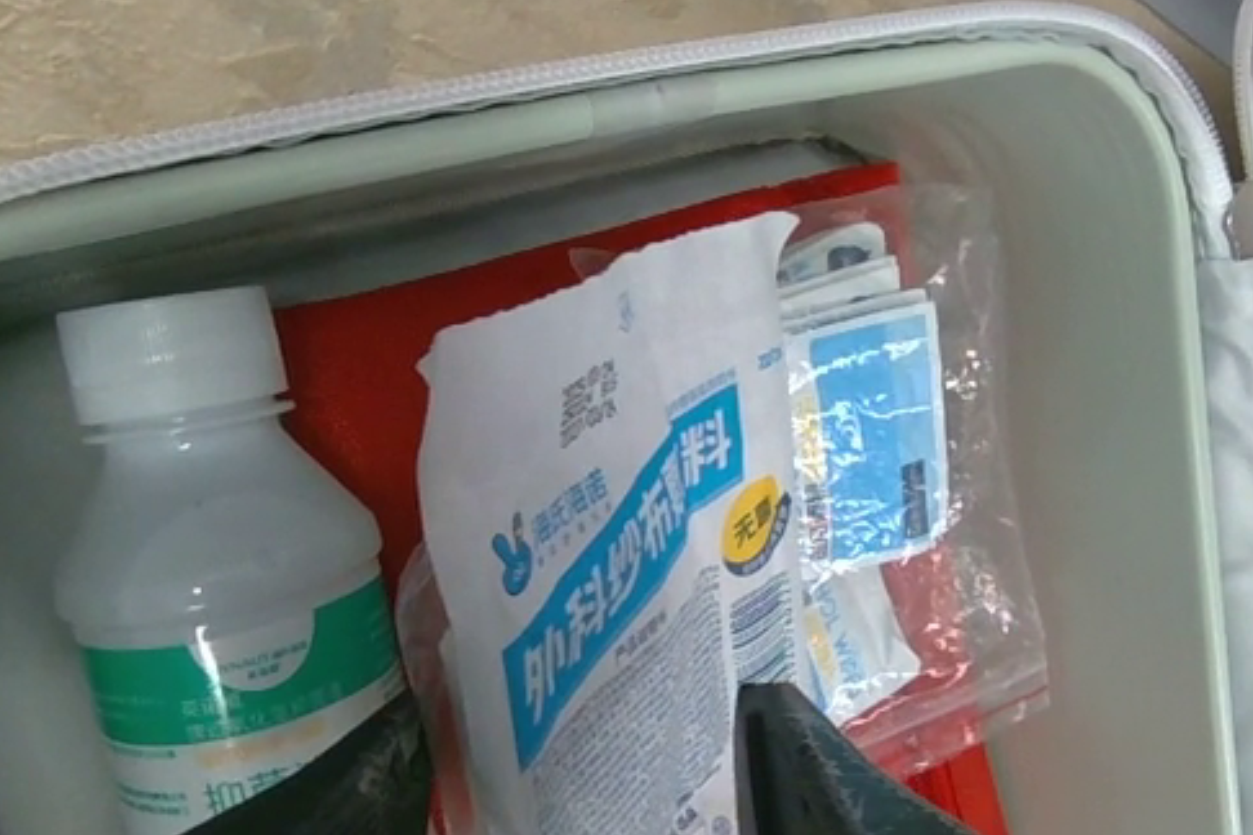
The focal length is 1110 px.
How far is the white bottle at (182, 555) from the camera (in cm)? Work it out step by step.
Physical size ≈ 4.1 cm
Edge pixels: (59, 596), (353, 499)
Size in pixels = √((353 - 59)² + (596 - 499)²) = 310 px
Depth = focal length × physical size / size in pixels = 1110 × 4.1 / 310 = 14.7 cm
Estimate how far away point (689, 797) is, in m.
0.164
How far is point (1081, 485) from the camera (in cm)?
22.7
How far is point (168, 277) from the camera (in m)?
0.169
